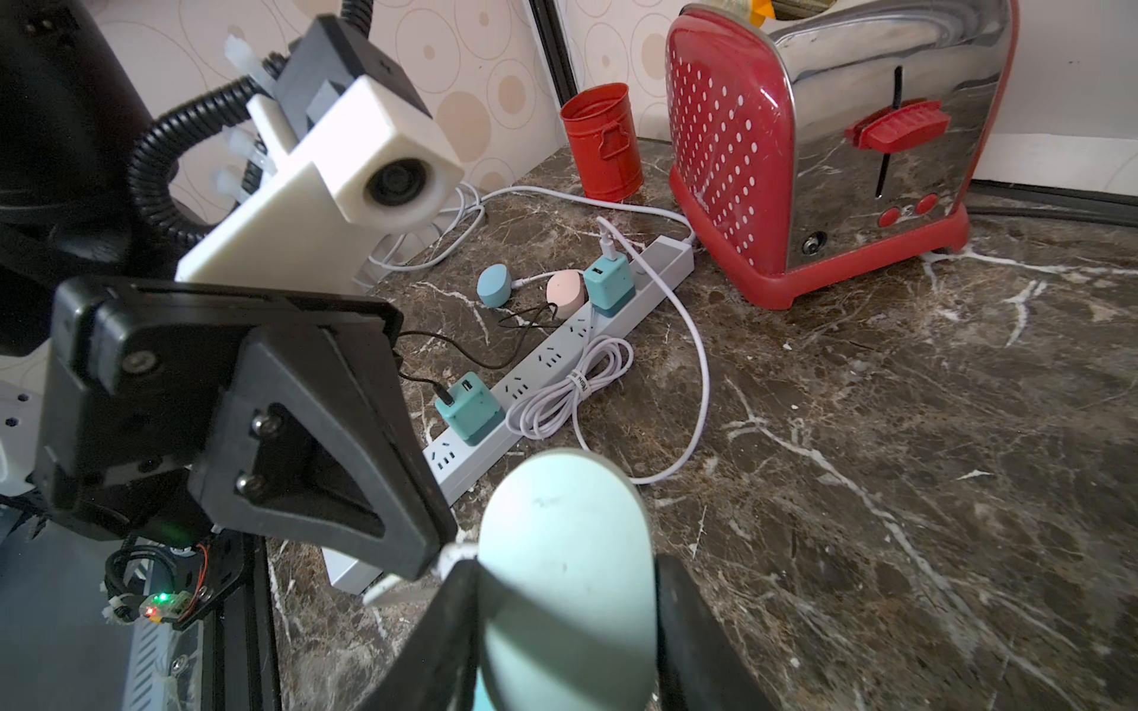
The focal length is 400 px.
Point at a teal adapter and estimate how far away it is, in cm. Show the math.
Pixel: (476, 413)
Edge pixels: (451, 386), (489, 431)
Size in pixels = √((489 − 451)² + (431 − 386)²) = 59 px
Actual size ≈ 4.9 cm
Depth = focal length × actual size / size in pixels = 400 × 4.9 / 59 = 33.2 cm
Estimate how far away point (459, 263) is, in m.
0.62
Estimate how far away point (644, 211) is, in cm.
53.5
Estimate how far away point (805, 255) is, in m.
0.33
